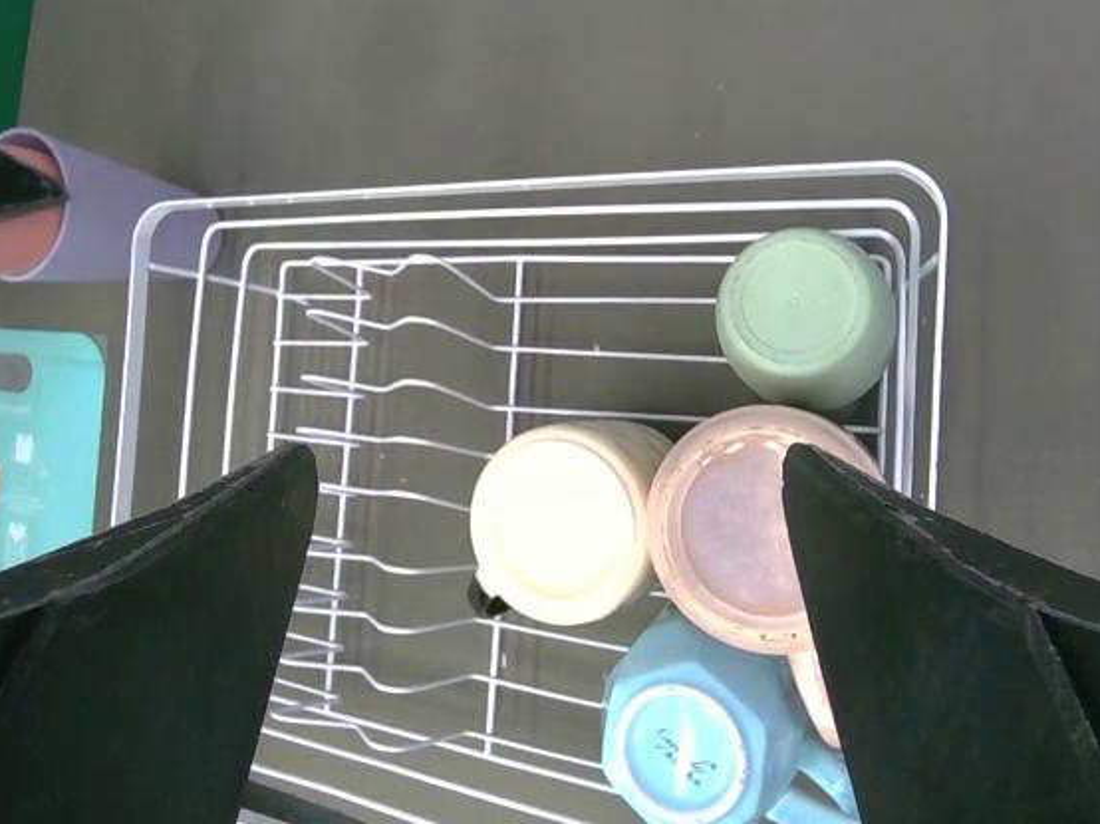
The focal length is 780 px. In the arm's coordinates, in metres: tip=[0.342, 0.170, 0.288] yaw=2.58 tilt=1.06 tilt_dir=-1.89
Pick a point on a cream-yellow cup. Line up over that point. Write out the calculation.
Cream-yellow cup: at (560, 521)
Spot straight below the gripper: (703, 460)
Gap right in the picture ≈ -0.066 m
Gap up in the picture ≈ -0.025 m
Picture right, in the arm's axes = (cos(yaw), sin(yaw)) = (cos(2.58), sin(2.58)) = (-0.846, 0.533)
Picture up, in the arm's axes = (-sin(yaw), cos(yaw)) = (-0.533, -0.846)
Move = gap right × picture right + gap up × picture up = -0.066 × (-0.846, 0.533) + (-0.025) × (-0.533, -0.846) = (0.069, -0.014) m
Goal = tip + move = (0.342, 0.170) + (0.069, -0.014) = (0.411, 0.156) m
Length of the move = √(0.069² + (-0.014)²) = 0.070 m
Already lined up (within 0.02 m)? 0.070 ≥ 0.02, so no
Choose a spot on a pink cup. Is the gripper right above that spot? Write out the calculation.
Pink cup: at (751, 525)
Spot straight below the gripper: (703, 460)
Gap right in the picture ≈ 0.016 m
Gap up in the picture ≈ -0.022 m
Picture right, in the arm's axes = (cos(yaw), sin(yaw)) = (cos(2.58), sin(2.58)) = (-0.846, 0.533)
Picture up, in the arm's axes = (-sin(yaw), cos(yaw)) = (-0.533, -0.846)
Move = gap right × picture right + gap up × picture up = 0.016 × (-0.846, 0.533) + (-0.022) × (-0.533, -0.846) = (-0.002, 0.027) m
Goal = tip + move = (0.342, 0.170) + (-0.002, 0.027) = (0.340, 0.197) m
Length of the move = √((-0.002)² + 0.027²) = 0.027 m
Lined up (within 0.02 m)? 0.027 ≥ 0.02, so no
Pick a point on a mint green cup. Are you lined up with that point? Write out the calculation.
Mint green cup: at (807, 312)
Spot straight below the gripper: (703, 460)
Gap right in the picture ≈ 0.036 m
Gap up in the picture ≈ 0.051 m
Picture right, in the arm's axes = (cos(yaw), sin(yaw)) = (cos(2.58), sin(2.58)) = (-0.846, 0.533)
Picture up, in the arm's axes = (-sin(yaw), cos(yaw)) = (-0.533, -0.846)
Move = gap right × picture right + gap up × picture up = 0.036 × (-0.846, 0.533) + 0.051 × (-0.533, -0.846) = (-0.058, -0.024) m
Goal = tip + move = (0.342, 0.170) + (-0.058, -0.024) = (0.284, 0.146) m
Length of the move = √((-0.058)² + (-0.024)²) = 0.063 m
Lined up (within 0.02 m)? 0.063 ≥ 0.02, so no
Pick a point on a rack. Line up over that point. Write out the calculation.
Rack: at (527, 191)
Spot straight below the gripper: (703, 460)
Gap right in the picture ≈ -0.130 m
Gap up in the picture ≈ 0.157 m
Picture right, in the arm's axes = (cos(yaw), sin(yaw)) = (cos(2.58), sin(2.58)) = (-0.846, 0.533)
Picture up, in the arm's axes = (-sin(yaw), cos(yaw)) = (-0.533, -0.846)
Move = gap right × picture right + gap up × picture up = -0.130 × (-0.846, 0.533) + 0.157 × (-0.533, -0.846) = (0.026, -0.202) m
Goal = tip + move = (0.342, 0.170) + (0.026, -0.202) = (0.368, -0.032) m
Length of the move = √(0.026² + (-0.202)²) = 0.204 m
Already lined up (within 0.02 m)? 0.204 ≥ 0.02, so no
